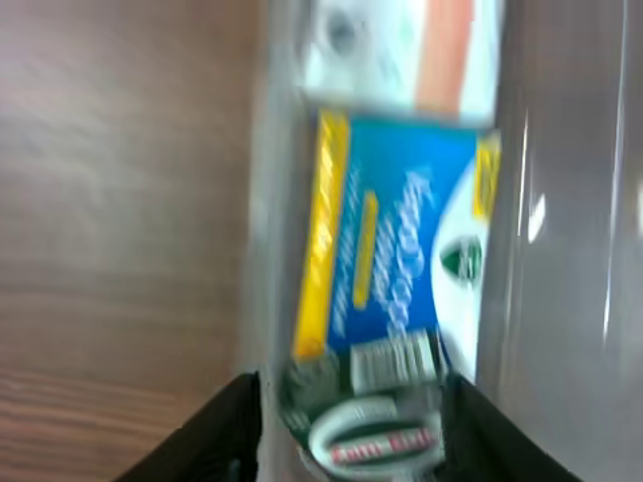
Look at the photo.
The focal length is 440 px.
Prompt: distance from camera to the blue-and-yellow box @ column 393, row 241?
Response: 17.4 cm

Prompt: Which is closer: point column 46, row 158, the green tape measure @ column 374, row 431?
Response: The green tape measure @ column 374, row 431

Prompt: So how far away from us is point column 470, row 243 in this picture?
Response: 17.4 cm

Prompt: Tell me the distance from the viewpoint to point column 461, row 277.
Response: 17.3 cm

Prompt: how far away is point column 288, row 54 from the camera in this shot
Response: 21.5 cm

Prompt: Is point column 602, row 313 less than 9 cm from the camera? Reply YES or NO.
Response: NO

